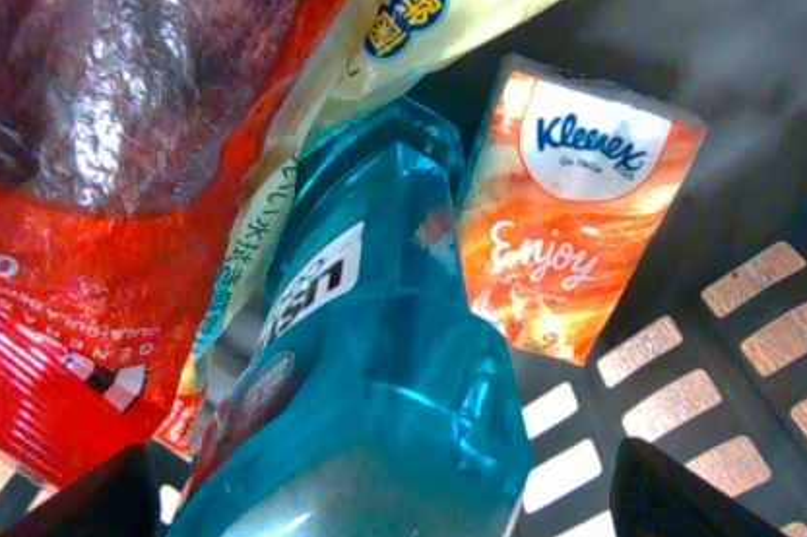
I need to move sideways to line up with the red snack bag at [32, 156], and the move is 6 centimeters left.
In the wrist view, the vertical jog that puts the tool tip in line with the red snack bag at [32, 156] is 4 centimeters up.
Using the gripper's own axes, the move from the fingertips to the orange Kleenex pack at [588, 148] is 5 centimeters right, 3 centimeters up and 8 centimeters forward.
